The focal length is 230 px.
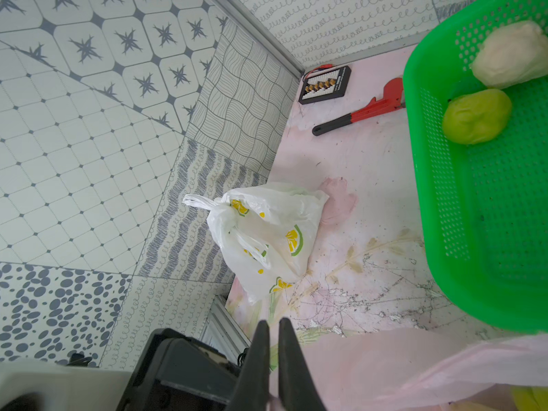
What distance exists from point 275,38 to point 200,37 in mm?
217

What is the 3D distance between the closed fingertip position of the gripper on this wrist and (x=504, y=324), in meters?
0.26

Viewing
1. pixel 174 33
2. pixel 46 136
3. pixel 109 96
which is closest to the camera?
pixel 46 136

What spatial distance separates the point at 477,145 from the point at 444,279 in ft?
0.69

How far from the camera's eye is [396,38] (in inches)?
19.84

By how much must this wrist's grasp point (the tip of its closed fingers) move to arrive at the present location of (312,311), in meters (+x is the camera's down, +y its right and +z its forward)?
(0.154, 0.079, 0.381)

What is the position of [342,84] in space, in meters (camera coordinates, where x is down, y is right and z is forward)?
(-0.274, 0.166, 0.553)

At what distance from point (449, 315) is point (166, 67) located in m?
0.69

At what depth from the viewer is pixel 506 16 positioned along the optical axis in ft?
0.99

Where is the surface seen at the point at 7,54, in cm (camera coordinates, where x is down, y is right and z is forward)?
(-23.8, -45.2, 37.7)

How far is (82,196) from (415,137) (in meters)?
0.62

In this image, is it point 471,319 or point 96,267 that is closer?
point 471,319

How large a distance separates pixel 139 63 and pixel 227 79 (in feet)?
0.70

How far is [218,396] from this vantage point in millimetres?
118

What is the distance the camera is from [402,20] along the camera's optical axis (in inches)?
18.18

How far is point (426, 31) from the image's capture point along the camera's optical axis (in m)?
0.46

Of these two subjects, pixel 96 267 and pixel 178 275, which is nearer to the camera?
pixel 96 267

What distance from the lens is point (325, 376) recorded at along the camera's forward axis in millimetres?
409

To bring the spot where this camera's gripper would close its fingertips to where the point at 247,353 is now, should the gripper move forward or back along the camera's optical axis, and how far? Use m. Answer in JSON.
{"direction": "back", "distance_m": 0.021}

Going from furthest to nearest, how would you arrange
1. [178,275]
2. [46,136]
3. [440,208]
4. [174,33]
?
[178,275], [174,33], [46,136], [440,208]

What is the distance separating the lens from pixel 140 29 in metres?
0.48

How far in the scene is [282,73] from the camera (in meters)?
0.72

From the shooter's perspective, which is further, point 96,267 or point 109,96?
point 96,267

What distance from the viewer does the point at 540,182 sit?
0.29m

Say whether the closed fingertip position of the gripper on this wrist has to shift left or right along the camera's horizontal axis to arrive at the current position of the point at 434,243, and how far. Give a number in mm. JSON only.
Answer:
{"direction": "right", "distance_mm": 190}

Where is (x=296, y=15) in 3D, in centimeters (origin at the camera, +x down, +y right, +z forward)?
(-42.8, 5.3, 54.7)

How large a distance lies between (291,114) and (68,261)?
2.124ft
